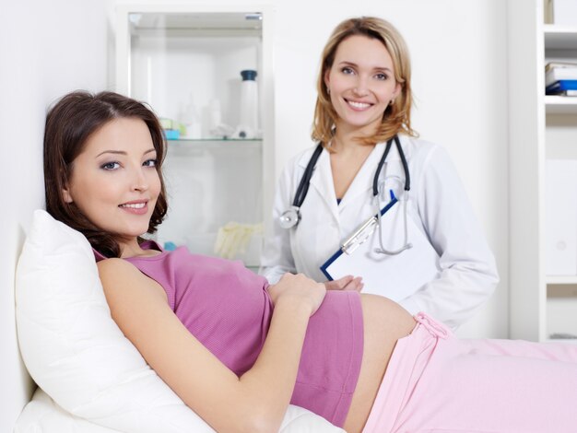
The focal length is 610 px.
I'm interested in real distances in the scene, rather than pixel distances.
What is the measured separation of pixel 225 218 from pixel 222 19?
29.4 inches

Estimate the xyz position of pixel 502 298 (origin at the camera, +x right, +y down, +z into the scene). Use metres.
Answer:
(0.87, 0.33, 2.49)

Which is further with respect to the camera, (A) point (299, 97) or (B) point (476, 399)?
(A) point (299, 97)

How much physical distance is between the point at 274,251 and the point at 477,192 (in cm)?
100

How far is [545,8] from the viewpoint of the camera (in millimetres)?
2336

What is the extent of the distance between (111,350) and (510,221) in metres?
1.96

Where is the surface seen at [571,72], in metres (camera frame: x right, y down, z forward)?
(1.01, -0.52, 2.18)

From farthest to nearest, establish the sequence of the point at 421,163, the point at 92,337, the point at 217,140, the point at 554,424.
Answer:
the point at 217,140 → the point at 421,163 → the point at 554,424 → the point at 92,337

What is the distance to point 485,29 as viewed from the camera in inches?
97.5

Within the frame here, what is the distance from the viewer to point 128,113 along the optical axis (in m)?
1.27

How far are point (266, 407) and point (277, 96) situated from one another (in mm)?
1751

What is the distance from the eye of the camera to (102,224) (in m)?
1.20

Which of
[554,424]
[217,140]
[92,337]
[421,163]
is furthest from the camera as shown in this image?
[217,140]

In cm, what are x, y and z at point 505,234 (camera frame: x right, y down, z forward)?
(88, 7, 247)

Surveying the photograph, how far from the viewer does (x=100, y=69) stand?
1.79 meters

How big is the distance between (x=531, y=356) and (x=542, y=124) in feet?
3.36

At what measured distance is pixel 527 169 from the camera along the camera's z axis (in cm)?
225

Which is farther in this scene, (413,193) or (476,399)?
(413,193)

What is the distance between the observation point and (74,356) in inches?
34.5

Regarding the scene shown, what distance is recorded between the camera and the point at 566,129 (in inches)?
98.1

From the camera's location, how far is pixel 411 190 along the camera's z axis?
68.4 inches

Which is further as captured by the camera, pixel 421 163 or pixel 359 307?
pixel 421 163

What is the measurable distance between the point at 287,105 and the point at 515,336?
4.24 feet
